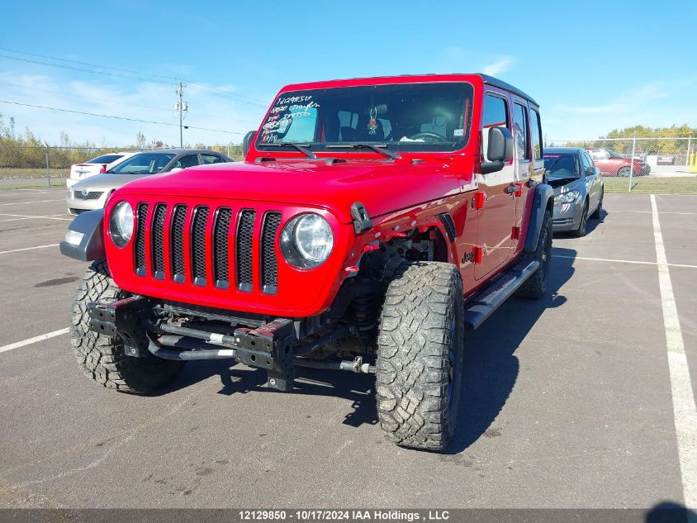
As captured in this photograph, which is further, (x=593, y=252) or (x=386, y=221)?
(x=593, y=252)

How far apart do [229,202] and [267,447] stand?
133 centimetres

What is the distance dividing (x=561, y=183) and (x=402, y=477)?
914 cm

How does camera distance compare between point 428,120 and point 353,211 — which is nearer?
point 353,211

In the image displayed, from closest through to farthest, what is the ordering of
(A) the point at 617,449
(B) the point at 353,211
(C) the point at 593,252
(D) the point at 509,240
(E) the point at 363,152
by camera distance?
1. (B) the point at 353,211
2. (A) the point at 617,449
3. (E) the point at 363,152
4. (D) the point at 509,240
5. (C) the point at 593,252

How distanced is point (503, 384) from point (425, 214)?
1478 mm

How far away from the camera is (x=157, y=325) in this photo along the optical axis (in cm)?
311

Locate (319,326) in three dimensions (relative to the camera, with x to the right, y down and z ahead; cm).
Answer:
(-15, 32, 279)

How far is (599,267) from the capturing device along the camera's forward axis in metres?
7.85

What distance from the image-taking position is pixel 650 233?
11.0m

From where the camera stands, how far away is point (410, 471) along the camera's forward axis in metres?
2.80

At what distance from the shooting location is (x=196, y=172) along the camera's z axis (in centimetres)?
318

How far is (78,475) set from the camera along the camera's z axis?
276 cm

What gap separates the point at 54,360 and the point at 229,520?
2514 mm

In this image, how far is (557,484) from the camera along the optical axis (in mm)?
2682

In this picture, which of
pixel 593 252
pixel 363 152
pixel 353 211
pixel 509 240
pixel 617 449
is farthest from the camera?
pixel 593 252

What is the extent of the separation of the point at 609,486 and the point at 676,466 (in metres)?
0.46

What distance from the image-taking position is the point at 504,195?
463 centimetres

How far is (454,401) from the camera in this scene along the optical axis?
9.90ft

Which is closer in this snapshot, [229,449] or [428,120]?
[229,449]

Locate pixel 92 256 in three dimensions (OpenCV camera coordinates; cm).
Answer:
(-144, -3, 316)

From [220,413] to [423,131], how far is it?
2.32 metres

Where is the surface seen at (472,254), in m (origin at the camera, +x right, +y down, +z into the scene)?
(0.88, -0.05, 3.96)
